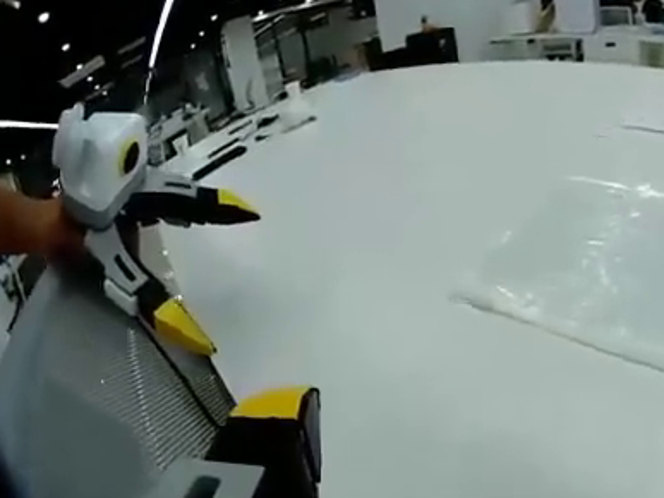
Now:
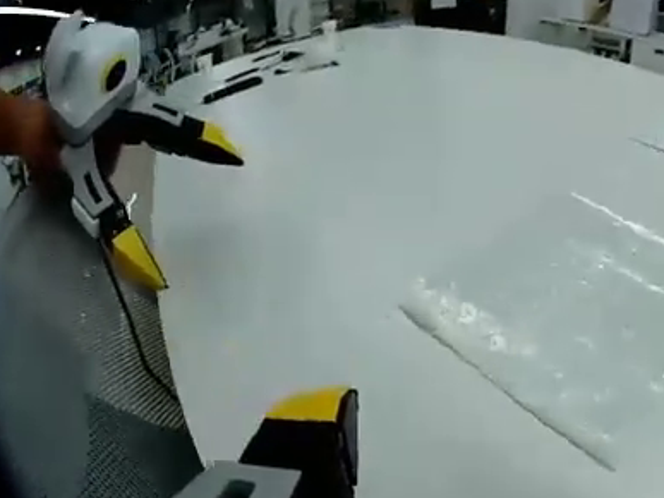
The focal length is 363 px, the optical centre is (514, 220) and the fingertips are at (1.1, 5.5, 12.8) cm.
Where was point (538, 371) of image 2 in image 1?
[592, 317]
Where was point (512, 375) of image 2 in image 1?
[571, 326]
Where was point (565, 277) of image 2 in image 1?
[588, 243]
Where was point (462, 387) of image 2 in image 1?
[533, 345]
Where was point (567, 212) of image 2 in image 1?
[572, 194]
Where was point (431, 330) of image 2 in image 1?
[490, 308]
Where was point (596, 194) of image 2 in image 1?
[590, 172]
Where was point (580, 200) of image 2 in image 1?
[578, 181]
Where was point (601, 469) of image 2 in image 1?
out of view
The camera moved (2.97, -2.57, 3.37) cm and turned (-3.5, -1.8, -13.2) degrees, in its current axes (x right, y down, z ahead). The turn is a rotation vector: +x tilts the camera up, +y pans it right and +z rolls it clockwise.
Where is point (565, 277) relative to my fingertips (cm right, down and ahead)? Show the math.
Match in image 1: (588, 243)
Lens distortion: small
Corrected for the turn = (588, 243) rotated by (3.5, 1.8, 13.2) degrees = (595, 239)
Shift in y = 239 − 277 = -38 px
Pixels from centre = 239 − 220 = 19 px
Depth = (focal length × move down − pixels from centre × move ahead) ÷ shift = (363 × (-2.57) − 19 × 3.37) ÷ (-38) = (-932.91 − 64.03) ÷ (-38) = -996.94 ÷ (-38) = 26.2 cm
Right of the camera = (x − centre x) × depth ÷ focal length = (565 − 514) × 26.2 ÷ 363 = 3.7 cm
Down from the camera = (y − centre y) × depth ÷ focal length = (277 − 220) × 26.2 ÷ 363 = 4.1 cm
From the fingertips = (right, down, depth) − fingertips = (3.7, 4.1, 26.2) − (1.1, 5.5, 12.8) = (2.6, -1.4, 13.4) cm
If I closed now, would that point be between the fingertips? no
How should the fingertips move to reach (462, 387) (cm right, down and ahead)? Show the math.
Match in image 1: (533, 345)
Lens distortion: too large to triangulate
Estimated depth ≈ 18.2 cm
Right of the camera ≈ -2.8 cm
Down from the camera ≈ 9.1 cm
From the fingertips = (right, down, depth) − fingertips = (-2.8, 9.1, 18.2) − (1.1, 5.5, 12.8) = (-3.9, 3.6, 5.4) cm
If I closed now, would that point be between the fingertips? no
